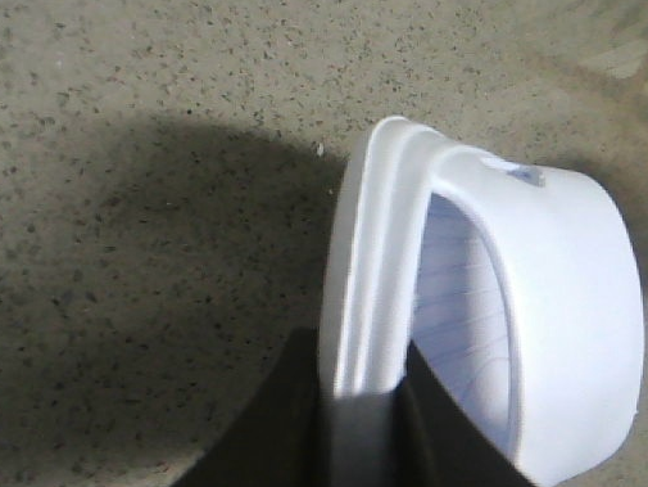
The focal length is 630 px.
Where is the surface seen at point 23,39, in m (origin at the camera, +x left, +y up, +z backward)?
(0.087, 0.059, -0.186)

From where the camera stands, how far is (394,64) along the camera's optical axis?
1.034ft

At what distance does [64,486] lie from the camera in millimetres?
176

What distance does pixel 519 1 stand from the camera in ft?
1.435

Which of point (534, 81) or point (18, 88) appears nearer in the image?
point (18, 88)

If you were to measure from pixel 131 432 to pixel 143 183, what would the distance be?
0.245 ft

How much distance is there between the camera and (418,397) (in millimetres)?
90

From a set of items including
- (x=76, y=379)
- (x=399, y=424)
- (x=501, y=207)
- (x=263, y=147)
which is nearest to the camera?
(x=399, y=424)

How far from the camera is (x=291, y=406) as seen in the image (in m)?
0.087

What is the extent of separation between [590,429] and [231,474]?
0.126 meters

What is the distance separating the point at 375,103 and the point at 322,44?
1.53 inches

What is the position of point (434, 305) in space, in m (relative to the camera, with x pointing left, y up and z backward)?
(-0.031, -0.017, -0.179)

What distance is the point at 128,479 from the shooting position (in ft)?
0.616

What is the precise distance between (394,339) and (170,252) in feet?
0.410

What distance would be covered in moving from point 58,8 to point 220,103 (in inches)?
2.39

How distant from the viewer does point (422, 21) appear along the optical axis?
0.341 meters

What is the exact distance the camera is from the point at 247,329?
0.224 meters

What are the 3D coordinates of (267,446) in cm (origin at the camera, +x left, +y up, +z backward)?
(0.7, -2.4, -7.8)

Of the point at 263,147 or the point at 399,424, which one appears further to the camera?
the point at 263,147

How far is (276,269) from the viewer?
237 millimetres

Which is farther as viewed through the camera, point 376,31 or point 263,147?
point 376,31

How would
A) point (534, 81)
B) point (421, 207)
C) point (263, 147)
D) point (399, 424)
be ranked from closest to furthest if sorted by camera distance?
point (399, 424), point (421, 207), point (263, 147), point (534, 81)

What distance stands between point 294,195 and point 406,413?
0.169 m
